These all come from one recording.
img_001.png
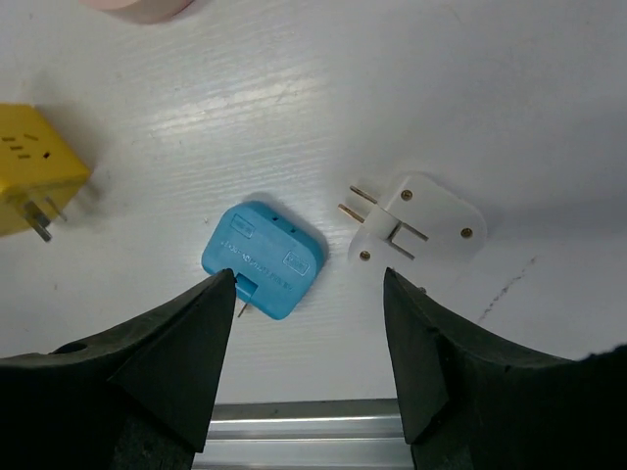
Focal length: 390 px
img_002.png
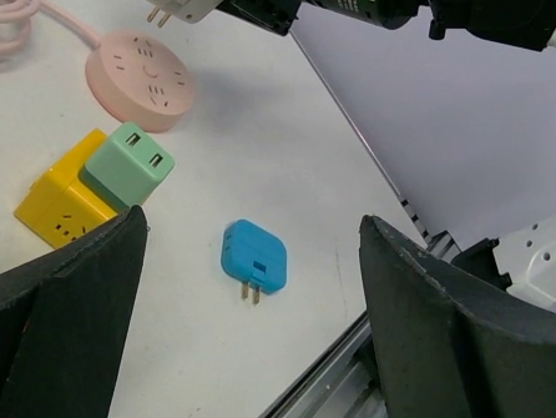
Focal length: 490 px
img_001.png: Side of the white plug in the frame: right.
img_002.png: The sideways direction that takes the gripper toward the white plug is left.
